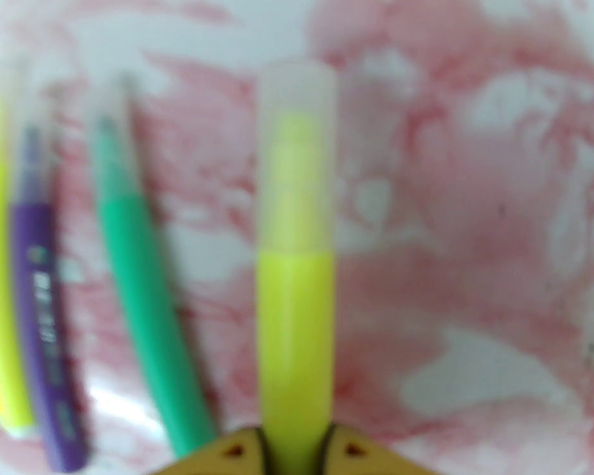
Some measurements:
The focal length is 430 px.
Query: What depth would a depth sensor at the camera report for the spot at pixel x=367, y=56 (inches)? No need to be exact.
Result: 5 in
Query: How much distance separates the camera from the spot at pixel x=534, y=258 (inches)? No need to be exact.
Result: 5 in
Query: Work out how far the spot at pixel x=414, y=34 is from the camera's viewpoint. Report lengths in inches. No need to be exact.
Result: 5 in
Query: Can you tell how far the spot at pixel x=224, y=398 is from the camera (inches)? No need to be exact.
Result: 5 in
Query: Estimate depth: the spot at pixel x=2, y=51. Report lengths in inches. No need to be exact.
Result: 5 in
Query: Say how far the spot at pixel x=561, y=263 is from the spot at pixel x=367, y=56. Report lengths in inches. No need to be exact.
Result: 4 in
